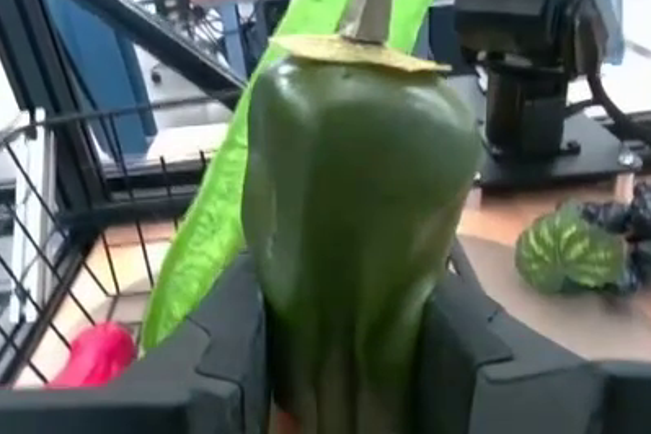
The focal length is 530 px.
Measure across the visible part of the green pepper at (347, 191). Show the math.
Actual size ≈ 3.5 cm
Opposite edges: (243, 184), (464, 200)
Size in the image = √((464 − 243)² + (200 − 184)²) = 222 px
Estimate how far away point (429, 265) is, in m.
0.077
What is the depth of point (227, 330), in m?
0.068
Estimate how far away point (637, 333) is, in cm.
26.7
